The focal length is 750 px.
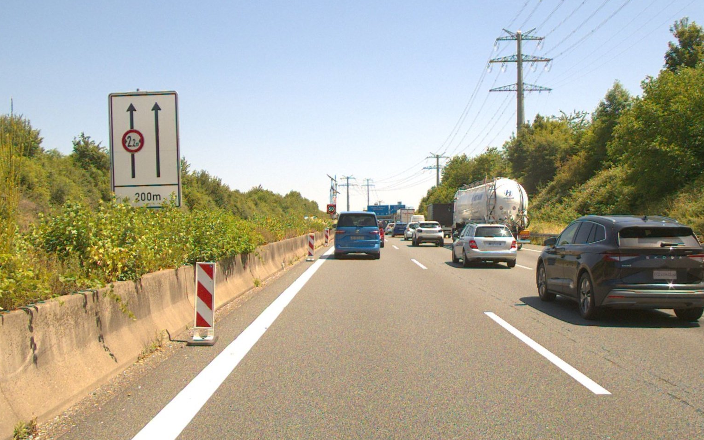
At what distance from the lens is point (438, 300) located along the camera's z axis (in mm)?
14557

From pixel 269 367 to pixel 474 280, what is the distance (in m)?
12.0

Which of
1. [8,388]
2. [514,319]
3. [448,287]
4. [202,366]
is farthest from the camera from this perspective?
[448,287]

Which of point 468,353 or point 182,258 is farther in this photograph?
point 182,258

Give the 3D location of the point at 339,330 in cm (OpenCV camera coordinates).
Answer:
(-18, 148, 1050)

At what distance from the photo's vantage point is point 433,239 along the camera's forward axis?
150 feet

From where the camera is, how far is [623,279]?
1082 centimetres

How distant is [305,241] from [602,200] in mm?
25668

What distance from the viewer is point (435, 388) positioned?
6.84m

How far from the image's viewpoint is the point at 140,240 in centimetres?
957

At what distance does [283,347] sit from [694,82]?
42943 millimetres

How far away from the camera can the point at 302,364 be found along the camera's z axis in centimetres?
800

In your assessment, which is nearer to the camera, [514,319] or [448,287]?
[514,319]

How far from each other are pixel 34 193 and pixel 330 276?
1924 inches

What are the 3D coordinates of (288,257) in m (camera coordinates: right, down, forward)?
(-2.22, 1.26, 26.31)

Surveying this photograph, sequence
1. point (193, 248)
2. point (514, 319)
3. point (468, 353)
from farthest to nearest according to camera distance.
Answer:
point (514, 319) → point (193, 248) → point (468, 353)

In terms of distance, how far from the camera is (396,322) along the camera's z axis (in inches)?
451

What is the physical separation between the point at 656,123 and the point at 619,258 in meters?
37.7

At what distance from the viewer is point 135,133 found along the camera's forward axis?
13459 millimetres

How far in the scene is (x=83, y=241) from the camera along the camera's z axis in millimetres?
8183

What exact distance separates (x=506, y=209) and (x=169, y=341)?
3234cm

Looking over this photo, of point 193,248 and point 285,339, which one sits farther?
point 193,248

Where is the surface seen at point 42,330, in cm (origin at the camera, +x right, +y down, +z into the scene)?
(-247, 84, 602)
